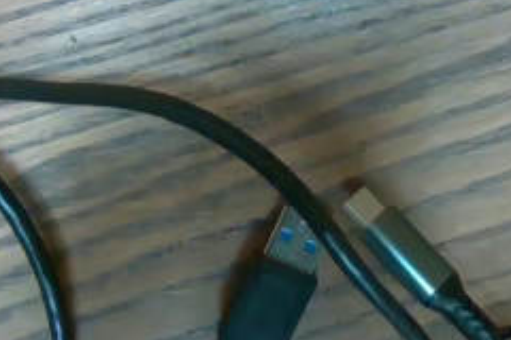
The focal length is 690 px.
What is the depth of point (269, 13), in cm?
14.4
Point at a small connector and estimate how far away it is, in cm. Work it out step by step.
Pixel: (277, 290)
Endpoints: (238, 295), (297, 325)
Size in pixels = sqrt((297 - 238)^2 + (325 - 295)^2) = 66 px
True size ≈ 1.5 cm
Distance from the camera = focal length * true size / size in pixels = 690 * 1.5 / 66 = 15.7 cm
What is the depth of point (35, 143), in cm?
15.1
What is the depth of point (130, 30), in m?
0.145
